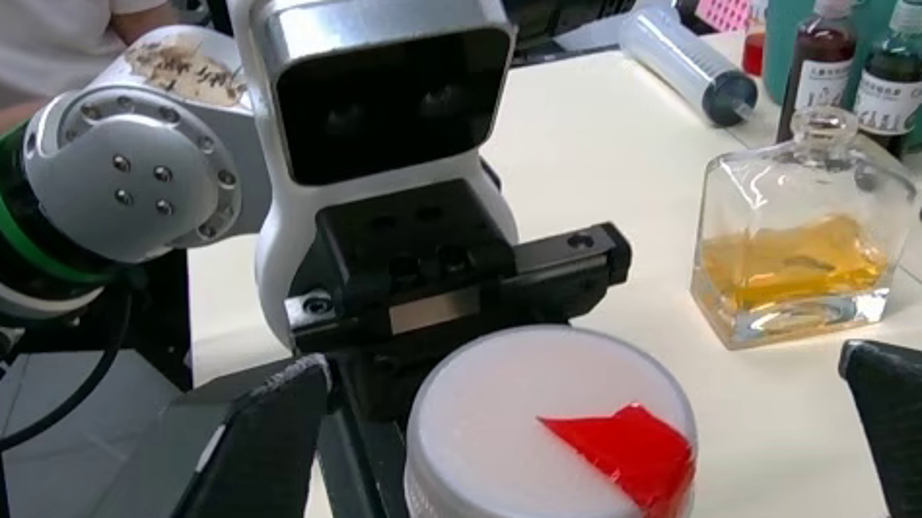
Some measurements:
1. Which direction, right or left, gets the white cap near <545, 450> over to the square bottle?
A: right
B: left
A
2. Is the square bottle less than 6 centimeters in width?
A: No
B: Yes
A
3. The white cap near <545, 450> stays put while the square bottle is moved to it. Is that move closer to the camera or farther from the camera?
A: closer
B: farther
A
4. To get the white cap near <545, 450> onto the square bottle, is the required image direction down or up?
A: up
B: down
A
